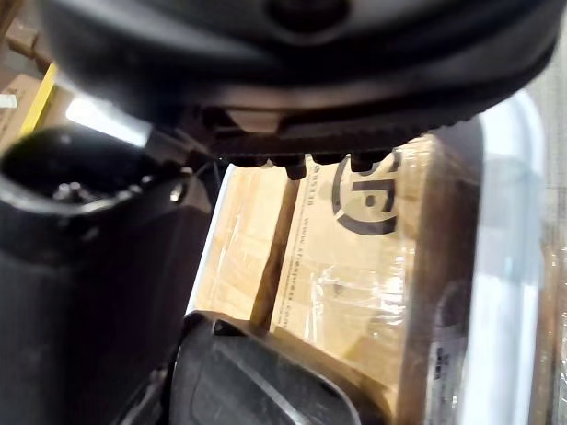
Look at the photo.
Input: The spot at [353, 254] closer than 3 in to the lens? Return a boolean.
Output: false
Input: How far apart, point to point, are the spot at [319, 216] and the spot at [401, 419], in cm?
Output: Around 14.2 cm.
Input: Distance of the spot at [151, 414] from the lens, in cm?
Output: 12.4 cm from the camera.
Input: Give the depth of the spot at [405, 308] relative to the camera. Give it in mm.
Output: 160 mm.
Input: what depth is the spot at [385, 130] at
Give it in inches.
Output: The camera is 2.5 in from the spot at [385, 130].
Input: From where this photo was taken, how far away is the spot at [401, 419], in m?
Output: About 0.154 m from the camera.
